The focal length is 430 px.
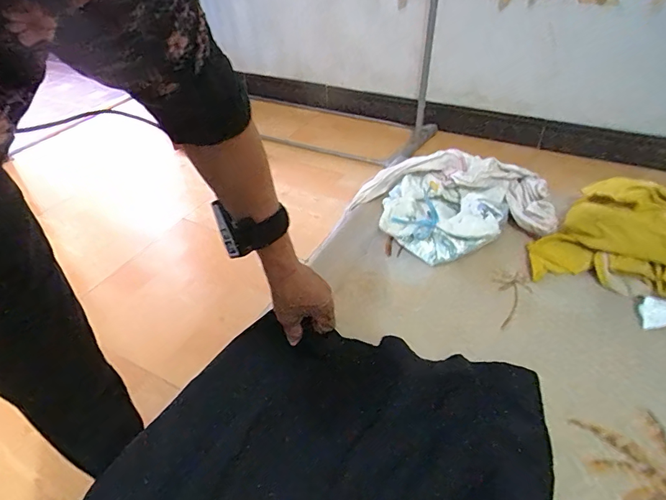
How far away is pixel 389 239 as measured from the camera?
2.263ft

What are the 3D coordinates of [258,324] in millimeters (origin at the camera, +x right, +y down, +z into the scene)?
(-94, 95, 544)

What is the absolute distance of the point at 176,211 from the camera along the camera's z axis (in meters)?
1.623

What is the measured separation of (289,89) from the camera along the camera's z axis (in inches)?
94.95

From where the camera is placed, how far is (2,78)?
158 mm

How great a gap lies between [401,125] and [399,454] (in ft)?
6.058

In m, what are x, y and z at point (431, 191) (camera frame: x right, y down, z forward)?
(0.172, -0.103, 0.751)

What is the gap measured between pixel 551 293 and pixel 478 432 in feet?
0.857

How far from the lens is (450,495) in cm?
43.4

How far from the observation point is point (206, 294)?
5.136ft

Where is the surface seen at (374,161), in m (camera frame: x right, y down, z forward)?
(0.178, -0.376, 1.822)

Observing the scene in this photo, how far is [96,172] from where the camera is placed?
1.600m

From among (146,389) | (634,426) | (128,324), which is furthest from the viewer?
(128,324)

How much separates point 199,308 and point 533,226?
3.932 feet

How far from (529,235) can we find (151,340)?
1.256 meters

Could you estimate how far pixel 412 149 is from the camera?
211.6cm

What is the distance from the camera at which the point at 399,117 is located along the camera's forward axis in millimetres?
2098

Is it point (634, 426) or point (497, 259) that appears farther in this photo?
point (497, 259)

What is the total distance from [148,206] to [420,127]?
49.91 inches

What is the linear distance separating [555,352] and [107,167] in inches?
64.27

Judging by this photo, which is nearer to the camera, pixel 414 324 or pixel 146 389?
pixel 414 324

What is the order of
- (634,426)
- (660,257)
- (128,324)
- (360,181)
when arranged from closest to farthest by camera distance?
(634,426)
(660,257)
(128,324)
(360,181)

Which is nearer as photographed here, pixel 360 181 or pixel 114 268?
pixel 114 268
